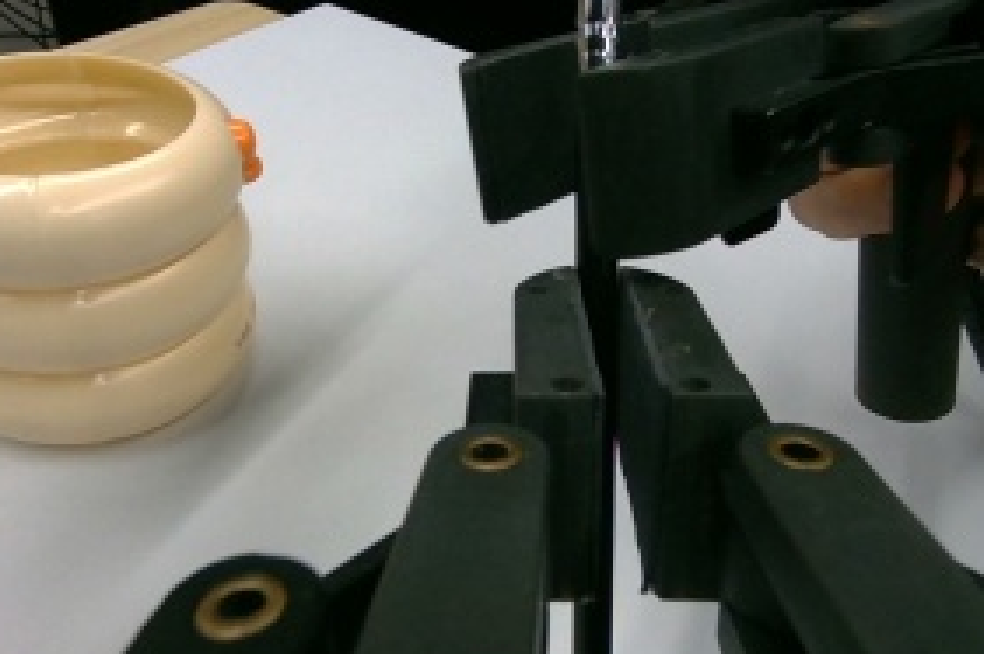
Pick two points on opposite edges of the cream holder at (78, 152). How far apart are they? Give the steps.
True size ≈ 12.5 cm
Edge pixels: (49, 54), (49, 442)
Size in pixels = 442 − 54 = 388 px
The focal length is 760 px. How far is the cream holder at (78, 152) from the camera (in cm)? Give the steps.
Depth = focal length × true size / size in pixels = 760 × 12.5 / 388 = 24.5 cm
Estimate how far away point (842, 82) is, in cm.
10.3
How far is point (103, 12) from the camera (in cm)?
119.5
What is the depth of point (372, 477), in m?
0.26
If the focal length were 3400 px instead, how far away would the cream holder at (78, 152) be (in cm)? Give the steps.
Depth = focal length × true size / size in pixels = 3400 × 12.5 / 388 = 109.5 cm
